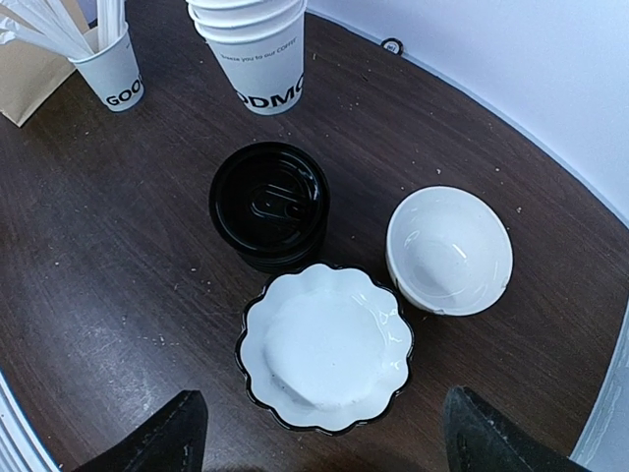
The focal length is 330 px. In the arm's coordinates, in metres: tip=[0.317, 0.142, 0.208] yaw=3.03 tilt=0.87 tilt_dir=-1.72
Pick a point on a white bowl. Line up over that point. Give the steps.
White bowl: at (324, 348)
Spot straight below the gripper: (314, 394)
Offset right in the image ≈ 0.009 m
Offset up in the image ≈ 0.041 m
Image right, in the arm's axes = (cos(yaw), sin(yaw)) = (cos(3.03), sin(3.03)) = (-0.994, 0.111)
Image up, in the arm's axes = (-sin(yaw), cos(yaw)) = (-0.111, -0.994)
Move = offset right × image right + offset up × image up = 0.009 × (-0.994, 0.111) + 0.041 × (-0.111, -0.994) = (-0.013, -0.040) m
Goal = tip + move = (0.317, 0.142) + (-0.013, -0.040) = (0.304, 0.102) m
Length of the move = √((-0.013)² + (-0.040)²) = 0.042 m
Lined up before the move (within 0.02 m)? 0.042 ≥ 0.02, so no
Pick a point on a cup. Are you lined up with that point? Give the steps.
Cup: at (110, 71)
Spot straight below the gripper: (314, 394)
Offset right in the image ≈ -0.260 m
Offset up in the image ≈ 0.340 m
Image right, in the arm's axes = (cos(yaw), sin(yaw)) = (cos(3.03), sin(3.03)) = (-0.994, 0.111)
Image up, in the arm's axes = (-sin(yaw), cos(yaw)) = (-0.111, -0.994)
Move = offset right × image right + offset up × image up = -0.260 × (-0.994, 0.111) + 0.340 × (-0.111, -0.994) = (0.221, -0.367) m
Goal = tip + move = (0.317, 0.142) + (0.221, -0.367) = (0.538, -0.225) m
Length of the move = √(0.221² + (-0.367)²) = 0.428 m
Lined up (within 0.02 m)? 0.428 ≥ 0.02, so no
